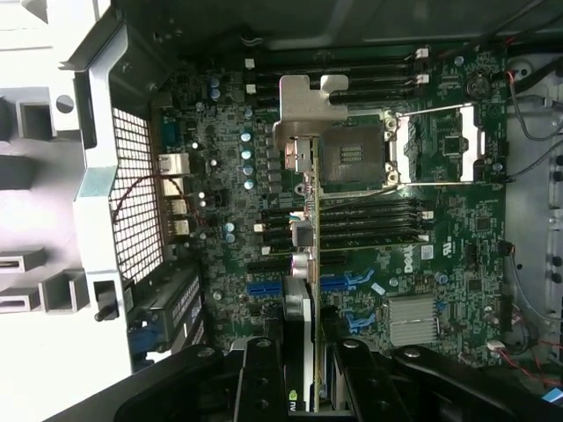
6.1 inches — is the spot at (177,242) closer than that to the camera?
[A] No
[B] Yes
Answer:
A
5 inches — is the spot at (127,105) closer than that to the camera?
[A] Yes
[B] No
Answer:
B
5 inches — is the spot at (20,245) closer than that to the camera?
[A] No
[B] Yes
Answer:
A
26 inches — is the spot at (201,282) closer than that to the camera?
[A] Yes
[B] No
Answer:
A
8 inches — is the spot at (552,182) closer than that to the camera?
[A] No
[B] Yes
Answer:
A
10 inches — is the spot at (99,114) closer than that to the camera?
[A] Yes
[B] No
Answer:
A
